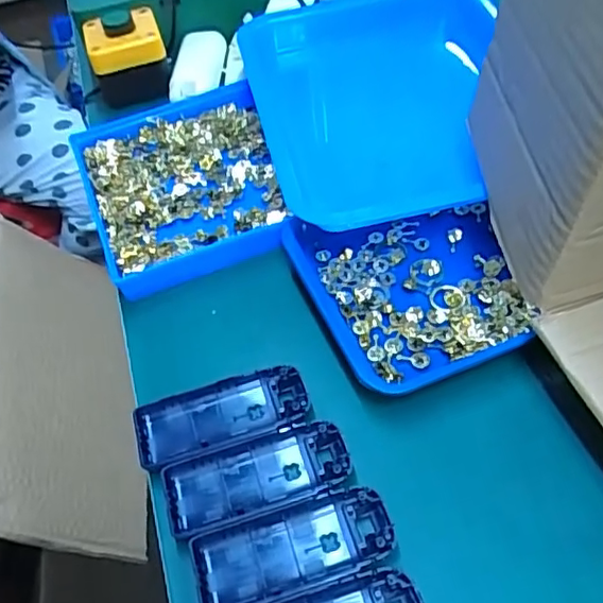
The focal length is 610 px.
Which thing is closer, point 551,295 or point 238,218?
point 551,295

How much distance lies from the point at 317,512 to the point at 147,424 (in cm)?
12.1

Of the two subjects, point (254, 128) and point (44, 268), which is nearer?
point (254, 128)

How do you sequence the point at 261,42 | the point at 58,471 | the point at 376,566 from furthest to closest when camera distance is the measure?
the point at 261,42
the point at 58,471
the point at 376,566

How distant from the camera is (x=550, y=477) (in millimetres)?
339

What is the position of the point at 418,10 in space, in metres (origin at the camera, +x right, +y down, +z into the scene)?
(0.107, -0.264, 0.581)

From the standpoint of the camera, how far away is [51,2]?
80.32 inches

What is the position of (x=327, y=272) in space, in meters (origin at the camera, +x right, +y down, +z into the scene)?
(0.018, -0.020, 0.441)

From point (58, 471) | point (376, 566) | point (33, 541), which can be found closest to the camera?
point (376, 566)

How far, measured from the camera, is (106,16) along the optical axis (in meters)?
0.600

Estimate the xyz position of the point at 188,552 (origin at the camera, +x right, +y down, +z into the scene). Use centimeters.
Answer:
(-6.1, 13.6, 32.3)

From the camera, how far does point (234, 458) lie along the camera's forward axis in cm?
35.5

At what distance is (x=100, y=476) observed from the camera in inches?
21.07

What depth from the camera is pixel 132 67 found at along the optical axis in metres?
0.601

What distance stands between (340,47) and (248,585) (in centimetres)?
49.2

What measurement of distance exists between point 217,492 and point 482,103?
0.313 m

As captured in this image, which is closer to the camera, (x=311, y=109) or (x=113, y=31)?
(x=113, y=31)

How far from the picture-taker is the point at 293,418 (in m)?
0.362

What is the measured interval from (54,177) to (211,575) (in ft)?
2.463

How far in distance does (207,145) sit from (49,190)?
0.483 m

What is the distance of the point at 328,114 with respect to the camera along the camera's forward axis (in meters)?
0.699

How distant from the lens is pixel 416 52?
0.630 meters

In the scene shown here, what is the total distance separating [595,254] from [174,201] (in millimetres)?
322
